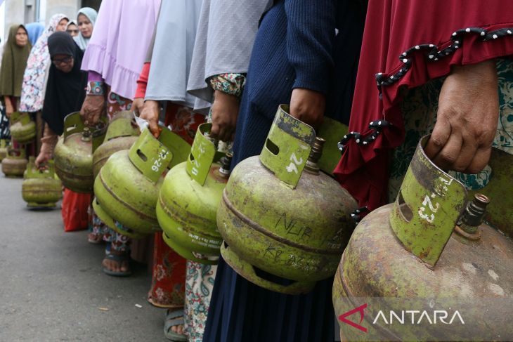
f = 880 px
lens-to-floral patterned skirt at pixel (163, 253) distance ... 2.7 meters.
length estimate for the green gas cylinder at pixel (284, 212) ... 0.4 meters.
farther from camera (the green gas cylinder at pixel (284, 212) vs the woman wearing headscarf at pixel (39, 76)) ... The woman wearing headscarf.
